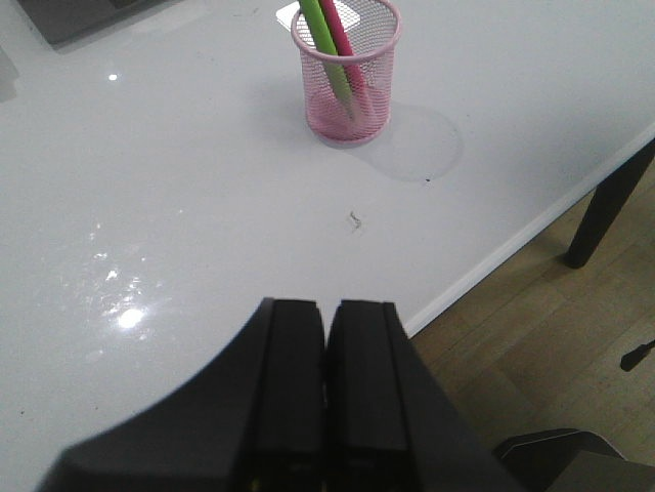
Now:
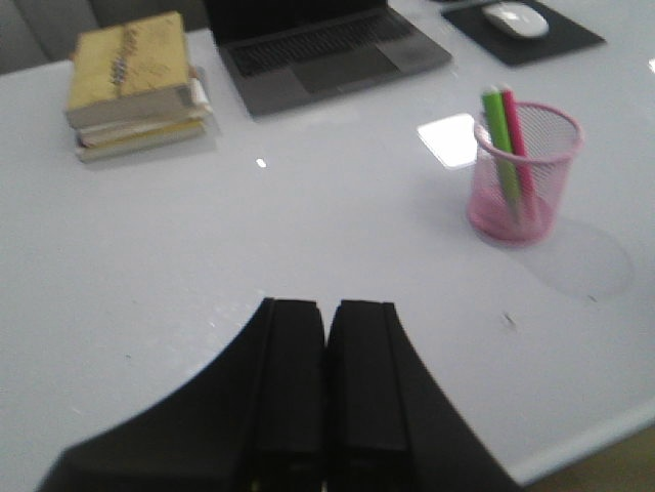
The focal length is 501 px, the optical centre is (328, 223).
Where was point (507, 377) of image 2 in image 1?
[362, 274]
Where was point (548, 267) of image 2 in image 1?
[387, 157]
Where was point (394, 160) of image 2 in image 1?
[225, 72]
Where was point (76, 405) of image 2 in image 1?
out of view
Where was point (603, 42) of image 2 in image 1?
out of view
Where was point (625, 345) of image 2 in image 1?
[459, 218]
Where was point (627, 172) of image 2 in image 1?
[451, 44]
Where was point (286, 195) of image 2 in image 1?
[113, 134]
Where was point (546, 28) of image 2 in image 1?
out of view
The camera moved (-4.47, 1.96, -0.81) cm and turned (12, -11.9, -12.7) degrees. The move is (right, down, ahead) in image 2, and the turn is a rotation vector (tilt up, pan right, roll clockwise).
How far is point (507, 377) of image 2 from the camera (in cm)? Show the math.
In image 1: (362, 274)
Lens distortion: small
Without the rotation = (362, 274) rotated by (-12, 11.9, 12.7) degrees = (448, 406)
Parallax in x = 448 − 507 = -59 px
Pixels from centre = 448 − 328 = 120 px
Depth = (focal length × move right − pixels from centre × move ahead) ÷ parallax = (501 × (-4.47) − 120 × (-0.81)) ÷ (-59) = (-2239.47 − (-97.2)) ÷ (-59) = -2142.27 ÷ (-59) = 36.3 cm
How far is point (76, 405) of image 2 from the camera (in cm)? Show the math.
In image 1: out of view, so can't triangulate
Estimated depth ≈ 38.1 cm
